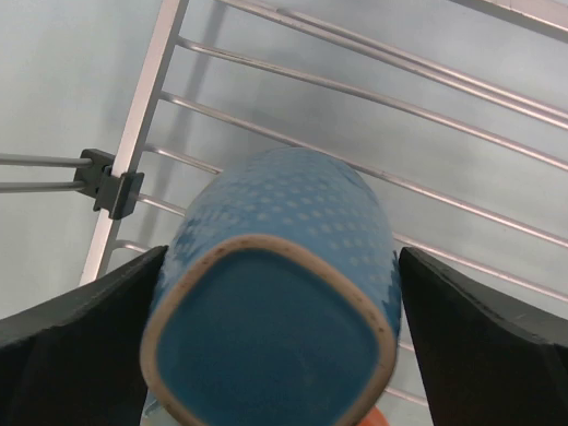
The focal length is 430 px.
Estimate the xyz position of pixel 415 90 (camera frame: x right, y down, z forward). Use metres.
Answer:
(0.069, -0.064, 0.222)

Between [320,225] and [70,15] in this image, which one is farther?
[70,15]

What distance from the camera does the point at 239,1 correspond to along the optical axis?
21.7cm

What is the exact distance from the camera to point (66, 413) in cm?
8.1

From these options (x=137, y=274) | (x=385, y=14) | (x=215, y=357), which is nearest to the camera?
(x=215, y=357)

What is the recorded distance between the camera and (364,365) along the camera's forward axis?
92mm

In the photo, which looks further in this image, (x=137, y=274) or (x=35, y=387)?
(x=137, y=274)

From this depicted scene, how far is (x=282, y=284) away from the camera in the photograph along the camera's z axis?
0.091 m

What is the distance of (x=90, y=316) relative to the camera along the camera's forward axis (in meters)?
0.090

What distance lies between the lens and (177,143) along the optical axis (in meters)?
0.234

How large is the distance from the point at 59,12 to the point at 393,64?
181mm

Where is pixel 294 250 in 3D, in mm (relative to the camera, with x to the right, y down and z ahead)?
(2, 8, 90)

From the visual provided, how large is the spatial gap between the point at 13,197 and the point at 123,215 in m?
0.112

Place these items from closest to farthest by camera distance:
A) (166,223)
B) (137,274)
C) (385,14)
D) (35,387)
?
(35,387) → (137,274) → (385,14) → (166,223)

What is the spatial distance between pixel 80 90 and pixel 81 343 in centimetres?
18.8

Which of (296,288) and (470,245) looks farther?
(470,245)

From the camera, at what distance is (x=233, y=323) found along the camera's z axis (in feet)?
0.304

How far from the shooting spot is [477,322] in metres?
0.089

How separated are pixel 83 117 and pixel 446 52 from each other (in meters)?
0.198

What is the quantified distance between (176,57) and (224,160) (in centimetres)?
6.0

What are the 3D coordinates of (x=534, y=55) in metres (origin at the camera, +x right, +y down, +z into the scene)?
(0.129, -0.081, 0.215)

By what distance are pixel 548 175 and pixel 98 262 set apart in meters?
0.227

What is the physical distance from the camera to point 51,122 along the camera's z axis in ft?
0.776
